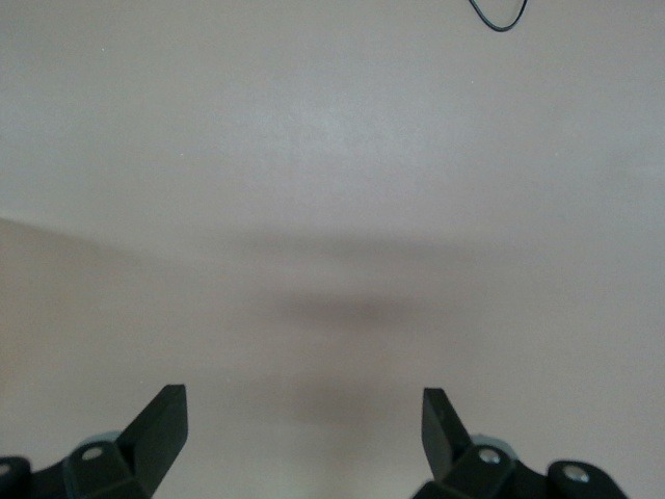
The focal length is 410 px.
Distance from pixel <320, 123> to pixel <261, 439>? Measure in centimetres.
46.6 cm.
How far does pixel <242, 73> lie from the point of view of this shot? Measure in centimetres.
53.0 cm.
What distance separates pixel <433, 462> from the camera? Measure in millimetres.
128 mm.
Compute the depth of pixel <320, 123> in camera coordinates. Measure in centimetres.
53.9 cm.
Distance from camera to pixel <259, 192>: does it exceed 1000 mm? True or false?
False.
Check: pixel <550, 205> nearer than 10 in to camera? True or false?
False.
